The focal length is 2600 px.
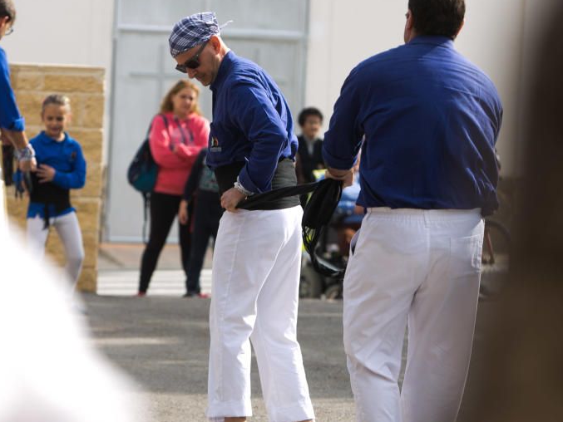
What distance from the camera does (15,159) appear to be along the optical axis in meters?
17.6

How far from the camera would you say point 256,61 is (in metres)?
35.4

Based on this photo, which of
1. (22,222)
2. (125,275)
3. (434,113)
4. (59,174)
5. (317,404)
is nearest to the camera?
(434,113)

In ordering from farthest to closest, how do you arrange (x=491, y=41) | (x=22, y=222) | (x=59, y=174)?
(x=22, y=222) > (x=59, y=174) > (x=491, y=41)

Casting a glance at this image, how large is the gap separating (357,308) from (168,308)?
11.9 meters

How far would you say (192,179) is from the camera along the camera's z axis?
2141 cm

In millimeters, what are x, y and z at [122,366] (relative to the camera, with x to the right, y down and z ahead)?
(-915, 899, 14978)

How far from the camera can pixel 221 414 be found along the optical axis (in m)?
10.5

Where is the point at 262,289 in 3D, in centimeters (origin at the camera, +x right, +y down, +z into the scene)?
(-8, 33, 1088)

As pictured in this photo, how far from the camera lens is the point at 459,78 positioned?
880 cm

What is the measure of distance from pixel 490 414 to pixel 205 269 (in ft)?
93.7

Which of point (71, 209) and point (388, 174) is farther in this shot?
point (71, 209)

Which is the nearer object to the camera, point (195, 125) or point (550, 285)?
point (550, 285)

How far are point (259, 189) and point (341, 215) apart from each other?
535 inches

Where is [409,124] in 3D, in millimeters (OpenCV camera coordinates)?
(431, -293, 8747)

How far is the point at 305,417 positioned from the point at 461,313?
1.93 m

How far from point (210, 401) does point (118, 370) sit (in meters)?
7.93

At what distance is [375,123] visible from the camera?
891 centimetres

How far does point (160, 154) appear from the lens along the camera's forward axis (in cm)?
2156

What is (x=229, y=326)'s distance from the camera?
34.5 ft

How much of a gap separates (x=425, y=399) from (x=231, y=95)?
1.85 meters

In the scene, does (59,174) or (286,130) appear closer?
(286,130)

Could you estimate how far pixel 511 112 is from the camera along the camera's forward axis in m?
1.86
